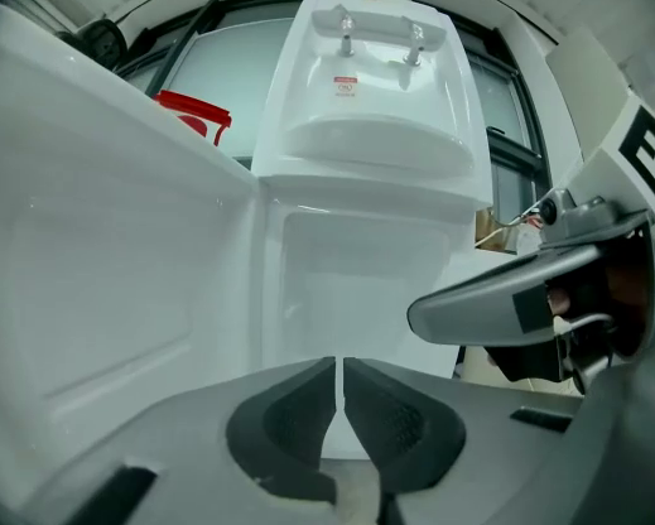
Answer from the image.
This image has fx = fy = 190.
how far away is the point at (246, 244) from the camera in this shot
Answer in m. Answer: 0.204 meters, roughly.
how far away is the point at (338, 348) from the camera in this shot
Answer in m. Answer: 0.410 meters, roughly.
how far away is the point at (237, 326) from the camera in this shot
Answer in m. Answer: 0.205 meters, roughly.
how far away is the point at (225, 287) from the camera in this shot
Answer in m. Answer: 0.198 meters, roughly.
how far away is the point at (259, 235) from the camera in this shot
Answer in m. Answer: 0.223 meters, roughly.
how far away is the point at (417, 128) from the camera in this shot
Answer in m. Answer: 0.152 meters, roughly.
